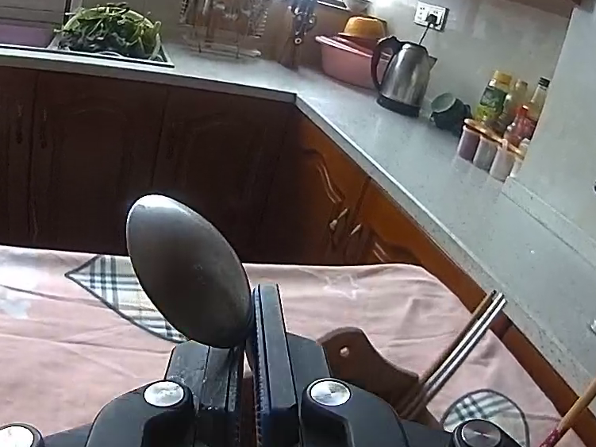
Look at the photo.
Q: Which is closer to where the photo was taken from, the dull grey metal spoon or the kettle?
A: The dull grey metal spoon.
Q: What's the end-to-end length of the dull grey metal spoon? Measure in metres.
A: 0.036 m.
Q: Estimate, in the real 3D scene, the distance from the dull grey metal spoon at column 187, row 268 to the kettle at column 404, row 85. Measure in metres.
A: 1.492 m.
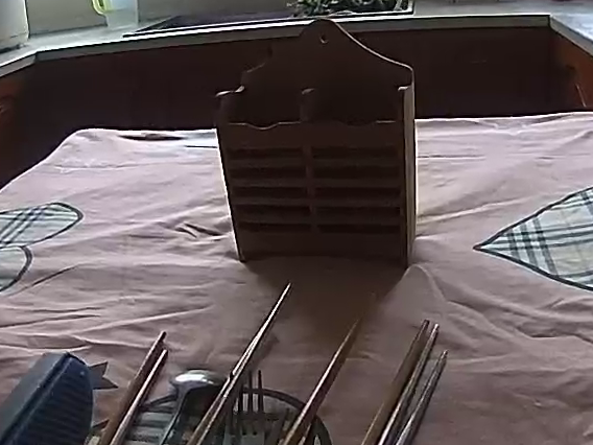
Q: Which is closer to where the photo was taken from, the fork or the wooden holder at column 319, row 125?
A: The fork.
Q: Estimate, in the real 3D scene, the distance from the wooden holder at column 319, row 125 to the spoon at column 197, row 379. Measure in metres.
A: 0.203 m.
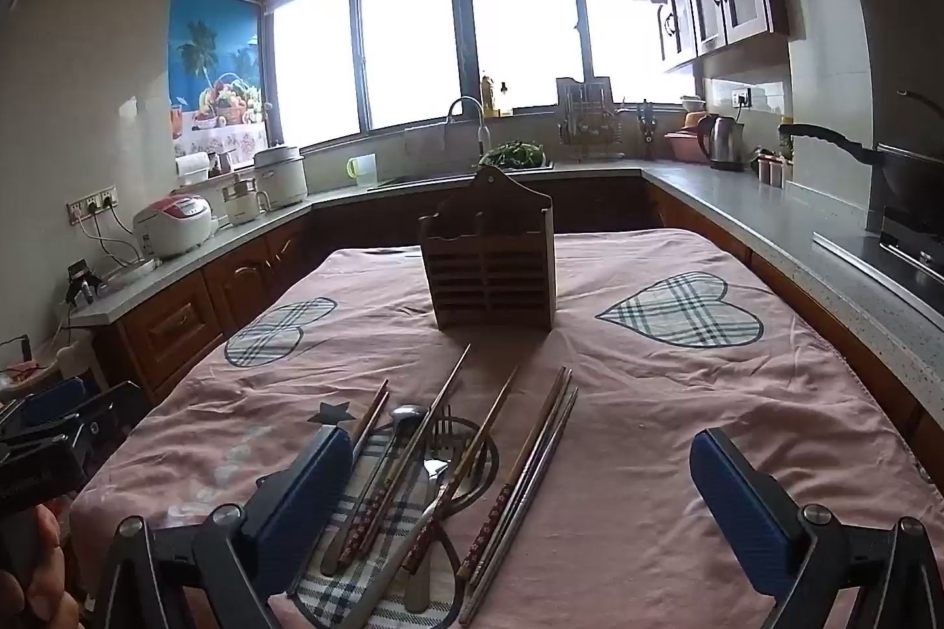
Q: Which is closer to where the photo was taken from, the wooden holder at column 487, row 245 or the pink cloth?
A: The pink cloth.
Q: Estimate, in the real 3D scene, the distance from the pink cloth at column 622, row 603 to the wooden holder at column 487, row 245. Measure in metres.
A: 0.361 m.
